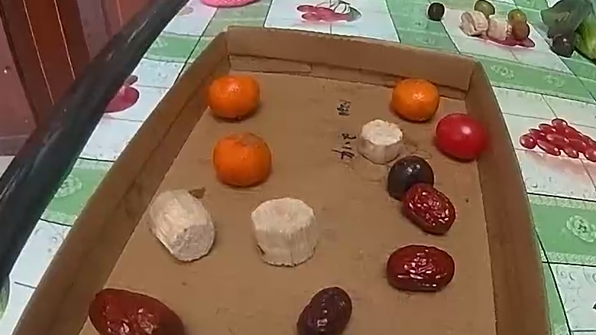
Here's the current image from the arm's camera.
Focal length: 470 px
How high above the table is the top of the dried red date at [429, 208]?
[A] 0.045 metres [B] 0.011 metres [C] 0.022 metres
[C]
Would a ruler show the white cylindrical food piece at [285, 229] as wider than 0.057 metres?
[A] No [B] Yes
[A]
